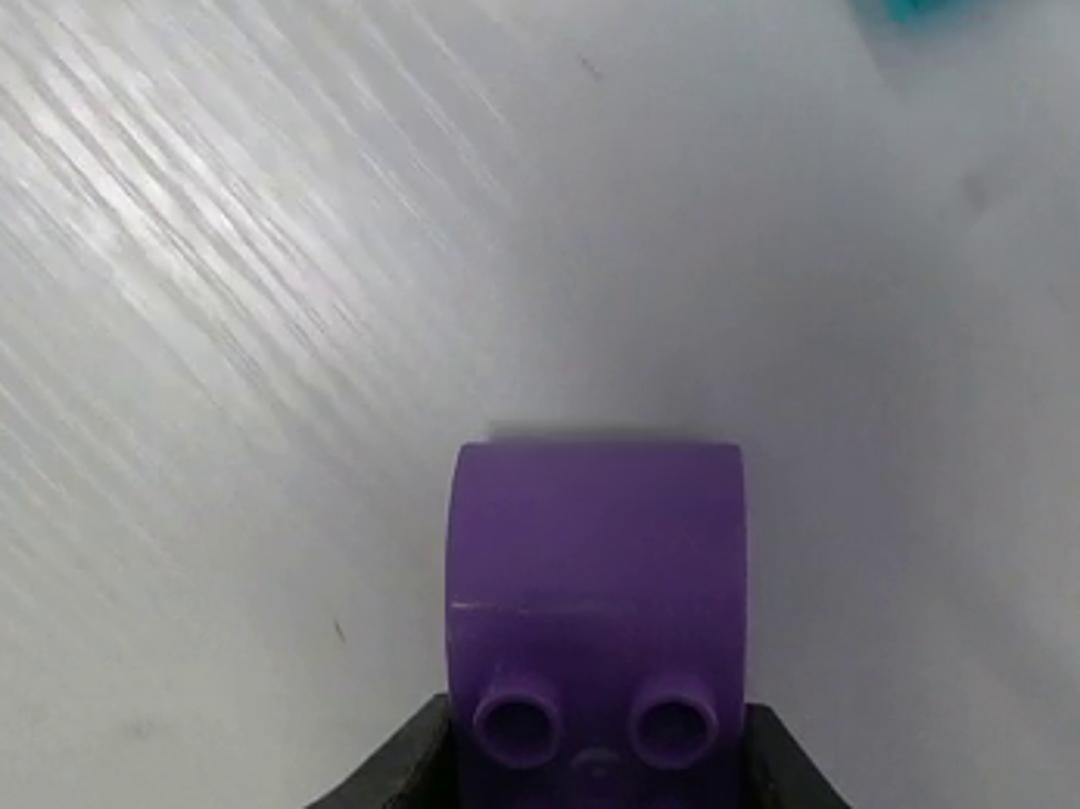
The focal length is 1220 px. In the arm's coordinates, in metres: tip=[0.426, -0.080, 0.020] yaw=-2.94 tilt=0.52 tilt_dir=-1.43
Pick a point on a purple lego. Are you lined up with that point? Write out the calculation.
Purple lego: pixel (599, 552)
Going straight down, the gripper lands at: (603, 721)
Offset right in the image ≈ 0.001 m
Offset up in the image ≈ 0.027 m
Image right, in the arm's axes = (cos(yaw), sin(yaw)) = (cos(-2.94), sin(-2.94)) = (-0.980, -0.200)
Image up, in the arm's axes = (-sin(yaw), cos(yaw)) = (0.200, -0.980)
Move = offset right × image right + offset up × image up = 0.001 × (-0.980, -0.200) + 0.027 × (0.200, -0.980) = (0.004, -0.027) m
Target = tip + move = (0.426, -0.080) + (0.004, -0.027) = (0.430, -0.107) m
Distance to move = √(0.004² + (-0.027)²) = 0.027 m
Lined up (within 0.02 m)? 0.027 ≥ 0.02, so no
